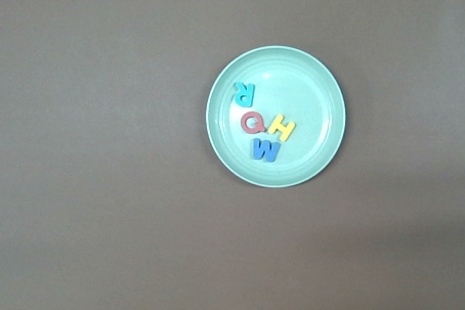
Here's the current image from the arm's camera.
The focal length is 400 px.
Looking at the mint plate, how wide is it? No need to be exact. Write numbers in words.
Twenty centimetres.
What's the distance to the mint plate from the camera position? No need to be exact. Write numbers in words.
Fifty-seven centimetres.
